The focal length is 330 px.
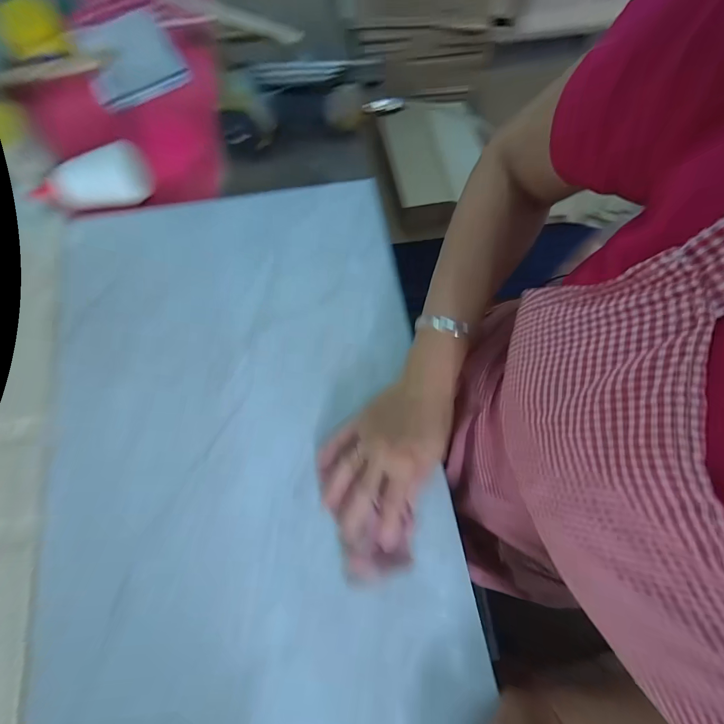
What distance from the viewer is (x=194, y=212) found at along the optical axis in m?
0.411

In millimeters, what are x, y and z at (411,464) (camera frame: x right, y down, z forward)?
(47, 96, 308)

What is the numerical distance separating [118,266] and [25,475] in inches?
9.48

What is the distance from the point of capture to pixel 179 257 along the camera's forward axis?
397 mm

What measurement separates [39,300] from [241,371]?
0.735ft

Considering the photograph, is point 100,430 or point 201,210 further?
point 201,210

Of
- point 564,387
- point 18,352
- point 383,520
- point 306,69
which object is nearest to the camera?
point 564,387

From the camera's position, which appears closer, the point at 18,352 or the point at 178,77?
the point at 18,352

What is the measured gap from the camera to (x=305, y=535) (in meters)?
0.341

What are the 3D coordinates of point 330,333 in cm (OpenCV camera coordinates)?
(-4.2, -3.8, 43.0)

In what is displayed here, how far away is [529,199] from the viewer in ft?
0.904

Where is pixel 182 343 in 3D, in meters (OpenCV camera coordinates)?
(-0.222, -0.023, 0.408)

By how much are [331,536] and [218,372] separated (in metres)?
0.235

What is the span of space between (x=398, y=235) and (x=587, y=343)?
60.9 cm

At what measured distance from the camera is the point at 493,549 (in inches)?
15.03

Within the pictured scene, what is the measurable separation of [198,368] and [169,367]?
33 millimetres

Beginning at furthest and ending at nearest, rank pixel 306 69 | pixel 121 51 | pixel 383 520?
pixel 121 51 → pixel 306 69 → pixel 383 520

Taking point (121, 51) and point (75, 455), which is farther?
point (121, 51)

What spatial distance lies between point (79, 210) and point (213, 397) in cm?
31.9

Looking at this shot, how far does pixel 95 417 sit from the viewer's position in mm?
365

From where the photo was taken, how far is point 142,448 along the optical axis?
14.38 inches

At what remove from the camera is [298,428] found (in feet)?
1.342

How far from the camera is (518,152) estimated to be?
10.48 inches
